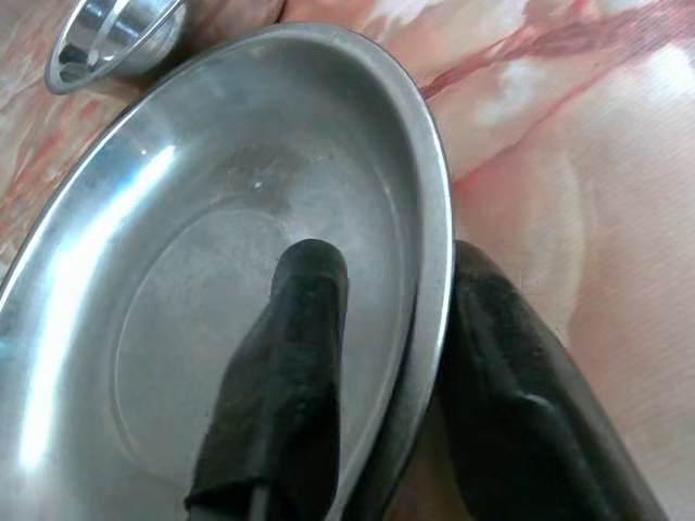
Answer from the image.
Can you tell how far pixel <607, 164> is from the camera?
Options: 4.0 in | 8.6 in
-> 4.0 in
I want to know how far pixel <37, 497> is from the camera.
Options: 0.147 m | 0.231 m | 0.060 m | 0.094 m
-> 0.147 m
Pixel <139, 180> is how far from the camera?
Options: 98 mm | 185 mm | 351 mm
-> 185 mm
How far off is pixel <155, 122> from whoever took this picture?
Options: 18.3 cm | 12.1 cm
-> 18.3 cm
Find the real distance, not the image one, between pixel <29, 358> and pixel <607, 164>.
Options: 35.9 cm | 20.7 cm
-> 20.7 cm
